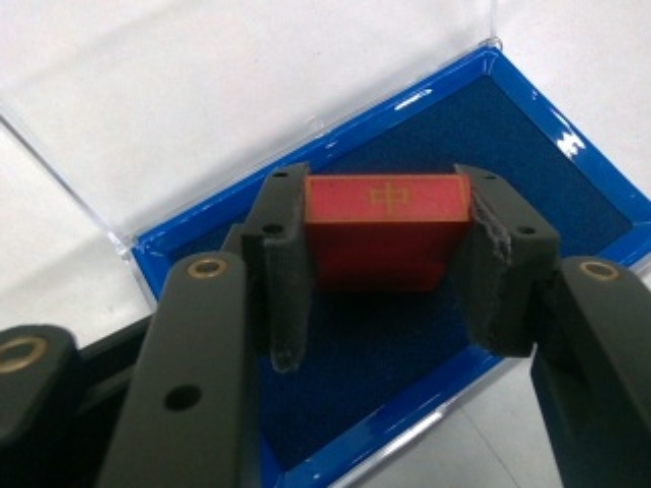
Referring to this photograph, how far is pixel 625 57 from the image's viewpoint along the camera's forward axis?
0.522 feet

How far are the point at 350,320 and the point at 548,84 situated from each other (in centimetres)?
11.6

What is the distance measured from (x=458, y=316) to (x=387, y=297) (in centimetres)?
1.9

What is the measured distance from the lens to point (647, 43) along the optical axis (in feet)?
0.527

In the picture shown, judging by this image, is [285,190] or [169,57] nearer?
[285,190]

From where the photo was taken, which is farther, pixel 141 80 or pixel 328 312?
pixel 141 80

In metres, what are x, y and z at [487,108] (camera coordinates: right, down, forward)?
(0.052, -0.043, 0.138)

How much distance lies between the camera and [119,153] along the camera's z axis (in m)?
0.159

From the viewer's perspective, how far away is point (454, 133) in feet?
0.444

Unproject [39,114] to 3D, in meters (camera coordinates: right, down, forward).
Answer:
(-0.104, -0.047, 0.167)

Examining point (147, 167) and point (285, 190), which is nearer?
point (285, 190)

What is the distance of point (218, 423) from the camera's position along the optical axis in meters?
0.049

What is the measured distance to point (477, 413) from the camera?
119 millimetres

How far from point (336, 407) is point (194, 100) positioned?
0.394ft

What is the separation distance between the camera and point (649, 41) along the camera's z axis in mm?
161

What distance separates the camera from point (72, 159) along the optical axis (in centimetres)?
15.9

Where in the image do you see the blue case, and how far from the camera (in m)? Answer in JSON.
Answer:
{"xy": [572, 143], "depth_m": 0.130}

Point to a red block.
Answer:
[383, 228]

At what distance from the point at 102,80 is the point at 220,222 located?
0.087 m
